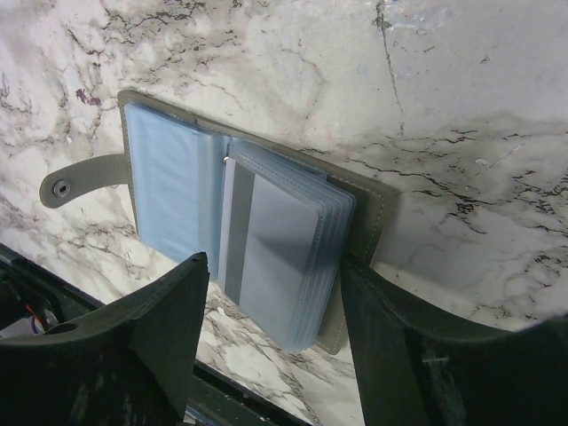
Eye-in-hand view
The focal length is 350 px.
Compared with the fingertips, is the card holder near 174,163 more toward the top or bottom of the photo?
The card holder near 174,163 is closer to the top edge than the fingertips.

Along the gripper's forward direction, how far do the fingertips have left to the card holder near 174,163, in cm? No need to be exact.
The forward distance from the fingertips along the gripper's axis to the card holder near 174,163 is 6 cm.

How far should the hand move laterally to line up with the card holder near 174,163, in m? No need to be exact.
I need to move sideways to line up with the card holder near 174,163, and the move is 0.05 m to the left.

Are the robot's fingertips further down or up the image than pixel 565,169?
The robot's fingertips are further down in the image.

